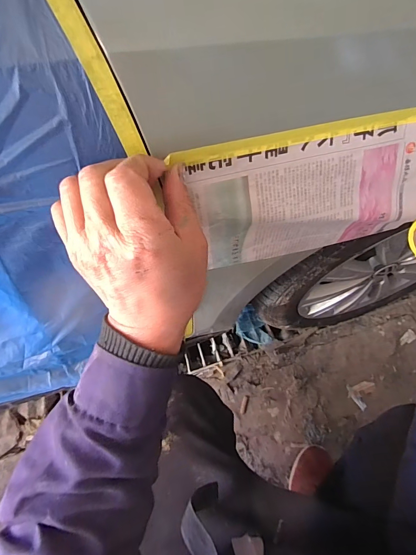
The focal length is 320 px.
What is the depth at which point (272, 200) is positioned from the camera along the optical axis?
308 millimetres

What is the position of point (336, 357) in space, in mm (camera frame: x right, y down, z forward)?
(369, 222, 921)

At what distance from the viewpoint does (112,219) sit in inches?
8.49

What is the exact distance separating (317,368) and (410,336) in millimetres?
288

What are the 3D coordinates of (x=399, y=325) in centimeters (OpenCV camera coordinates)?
(56.8, 13.9, 93.0)

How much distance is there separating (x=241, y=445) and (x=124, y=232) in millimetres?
796

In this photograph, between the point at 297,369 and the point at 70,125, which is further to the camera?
the point at 297,369

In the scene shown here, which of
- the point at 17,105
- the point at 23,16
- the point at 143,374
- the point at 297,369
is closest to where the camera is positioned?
the point at 23,16

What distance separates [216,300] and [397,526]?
335mm

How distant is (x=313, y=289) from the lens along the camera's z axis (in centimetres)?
68.0

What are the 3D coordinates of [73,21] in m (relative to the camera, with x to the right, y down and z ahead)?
(-0.082, -0.157, 0.188)

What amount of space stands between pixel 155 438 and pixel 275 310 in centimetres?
43.1

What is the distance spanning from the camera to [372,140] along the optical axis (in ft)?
0.966

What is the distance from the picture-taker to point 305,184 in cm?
30.8

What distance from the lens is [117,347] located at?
0.879 ft

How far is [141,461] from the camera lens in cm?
28.6

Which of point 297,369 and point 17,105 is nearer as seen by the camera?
point 17,105

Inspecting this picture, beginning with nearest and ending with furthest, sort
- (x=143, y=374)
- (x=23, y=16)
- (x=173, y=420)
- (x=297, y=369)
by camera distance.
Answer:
(x=23, y=16), (x=143, y=374), (x=173, y=420), (x=297, y=369)

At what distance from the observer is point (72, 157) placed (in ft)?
0.787

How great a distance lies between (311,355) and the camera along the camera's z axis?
3.053 ft

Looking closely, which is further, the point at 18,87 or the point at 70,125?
the point at 70,125

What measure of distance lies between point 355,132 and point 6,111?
11.22 inches

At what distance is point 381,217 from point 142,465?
33.8 centimetres
